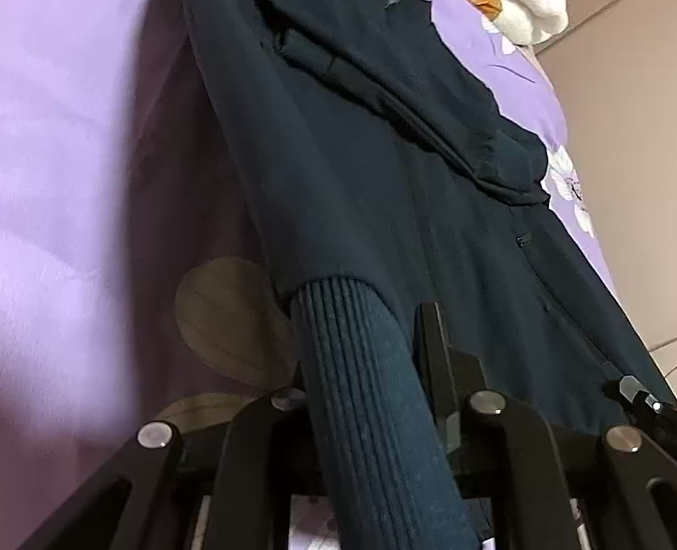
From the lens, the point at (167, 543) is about 5.9 centimeters away.
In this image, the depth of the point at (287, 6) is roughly 29.3 centimeters.
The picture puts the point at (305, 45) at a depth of 30.5 centimeters.
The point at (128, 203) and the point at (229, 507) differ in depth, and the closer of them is the point at (229, 507).
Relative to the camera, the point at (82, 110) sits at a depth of 17.5 centimeters.
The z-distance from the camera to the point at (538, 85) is 84.2 centimeters.
